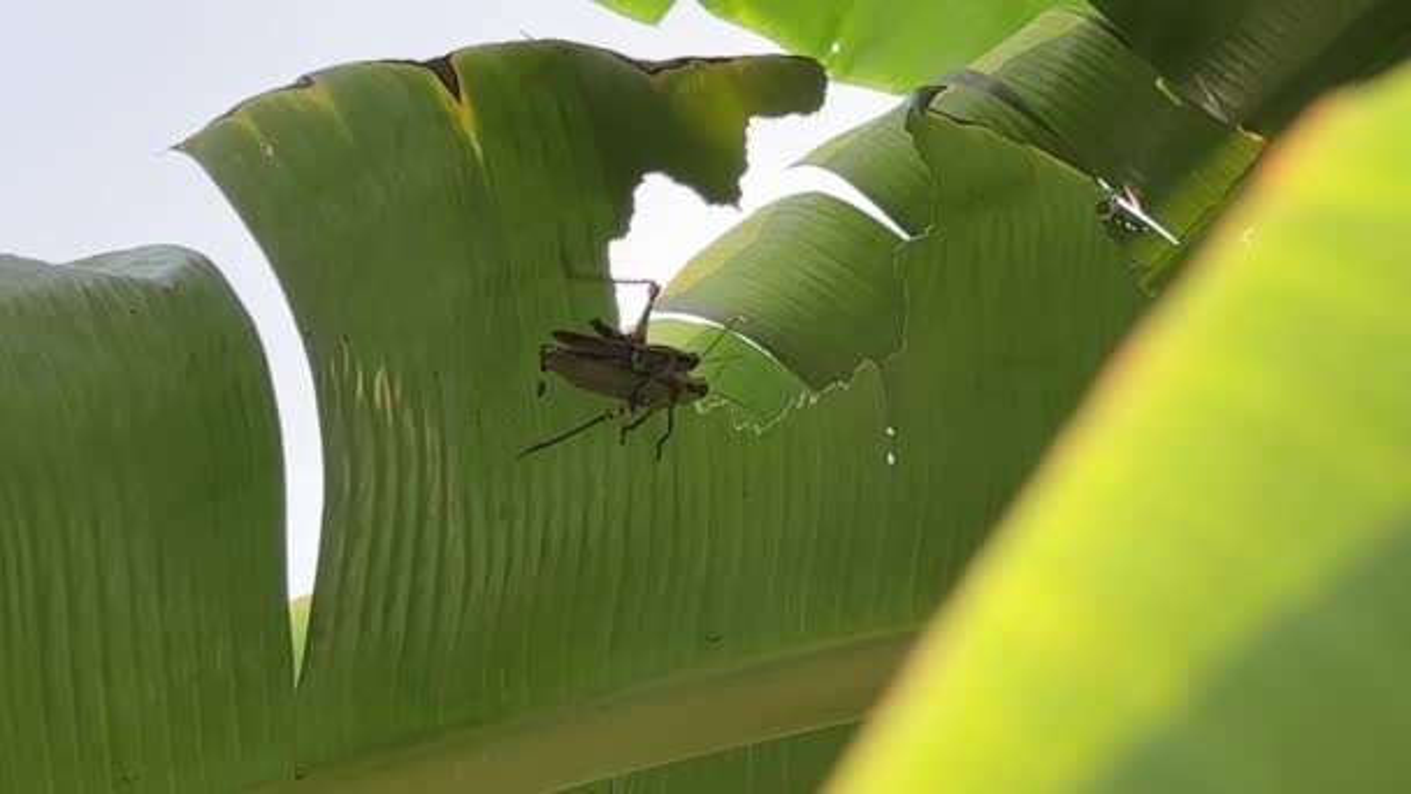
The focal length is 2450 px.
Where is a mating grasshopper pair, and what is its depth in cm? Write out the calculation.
Pixel: (625, 372)
Edges: (541, 372), (699, 365)
Span in the image = √((699 − 541)² + (372 − 365)²) = 158 px
Physical span ≈ 6.0 cm
Distance = focal length × physical span / span in the image = 2450 × 6.0 / 158 = 93.0 cm
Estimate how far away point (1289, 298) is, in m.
0.451
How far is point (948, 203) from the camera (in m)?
0.962
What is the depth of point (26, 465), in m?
0.873
